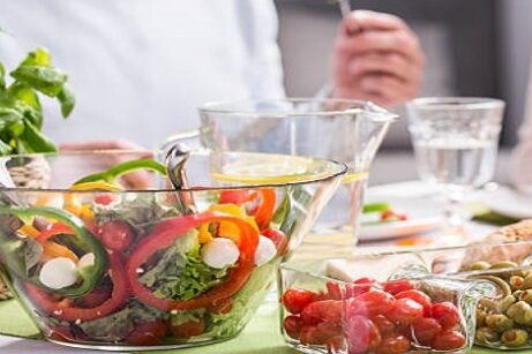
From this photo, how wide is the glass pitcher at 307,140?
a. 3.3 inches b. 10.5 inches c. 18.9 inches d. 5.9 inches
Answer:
d
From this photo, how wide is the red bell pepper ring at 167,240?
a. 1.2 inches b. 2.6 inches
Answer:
b
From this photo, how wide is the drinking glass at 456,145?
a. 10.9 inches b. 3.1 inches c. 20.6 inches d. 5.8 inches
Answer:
b
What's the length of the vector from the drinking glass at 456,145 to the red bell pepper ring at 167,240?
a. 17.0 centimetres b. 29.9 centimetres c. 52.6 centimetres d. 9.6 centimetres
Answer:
c
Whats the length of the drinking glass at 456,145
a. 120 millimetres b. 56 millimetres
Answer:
a
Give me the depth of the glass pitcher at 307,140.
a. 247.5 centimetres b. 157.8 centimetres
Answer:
b
